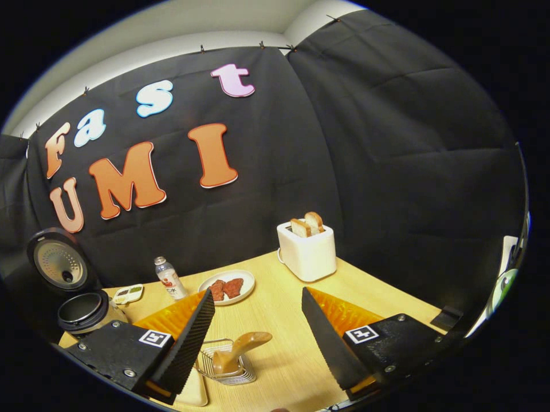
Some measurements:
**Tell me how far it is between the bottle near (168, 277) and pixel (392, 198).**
865 millimetres

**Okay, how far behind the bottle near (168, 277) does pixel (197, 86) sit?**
169 millimetres

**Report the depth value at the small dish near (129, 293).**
514 millimetres

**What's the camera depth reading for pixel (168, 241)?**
679 millimetres

